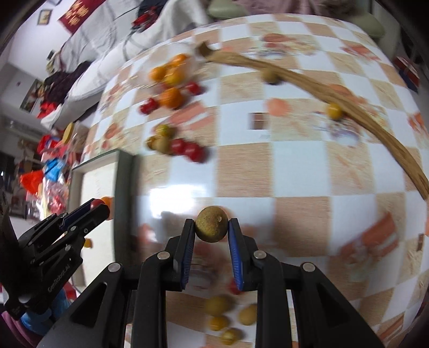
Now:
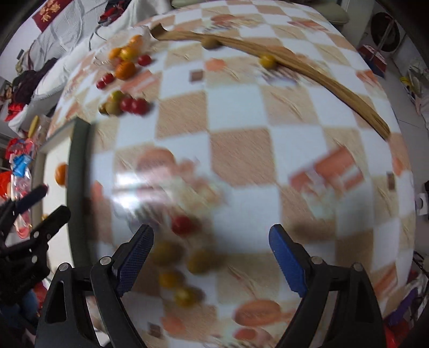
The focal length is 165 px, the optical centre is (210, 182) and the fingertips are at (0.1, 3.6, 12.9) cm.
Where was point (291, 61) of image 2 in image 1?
[355, 111]
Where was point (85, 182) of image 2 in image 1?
[131, 221]
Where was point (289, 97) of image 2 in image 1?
[351, 158]
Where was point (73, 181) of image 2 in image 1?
[119, 217]
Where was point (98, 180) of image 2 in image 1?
[146, 222]
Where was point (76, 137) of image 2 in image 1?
[120, 171]
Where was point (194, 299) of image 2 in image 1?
[236, 339]
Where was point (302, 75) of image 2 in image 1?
[364, 128]
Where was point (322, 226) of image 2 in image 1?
[354, 288]
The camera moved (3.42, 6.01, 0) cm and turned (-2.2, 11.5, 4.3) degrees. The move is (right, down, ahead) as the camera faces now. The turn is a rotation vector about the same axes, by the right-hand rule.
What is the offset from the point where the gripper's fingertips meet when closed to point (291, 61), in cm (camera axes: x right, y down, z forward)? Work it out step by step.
Match in image 1: (355, 111)
Lens distortion: too large to triangulate
Depth: about 16.2 cm
Right of the camera: about 11.3 cm
Down from the camera: about -16.8 cm
From the fingertips = (right, down, depth) - fingertips = (11.3, -16.8, 16.2) - (0.1, 3.6, 12.9) = (11.2, -20.4, 3.3) cm
Between the fingers? no
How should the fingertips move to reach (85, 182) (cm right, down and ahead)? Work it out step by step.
Match in image 1: (131, 221)
Lens distortion: too large to triangulate
Depth: about 20.2 cm
Right of the camera: about -19.4 cm
Down from the camera: about 0.0 cm
From the fingertips = (right, down, depth) - fingertips = (-19.4, 0.0, 20.2) - (0.1, 3.6, 12.9) = (-19.5, -3.6, 7.3) cm
Between the fingers? no
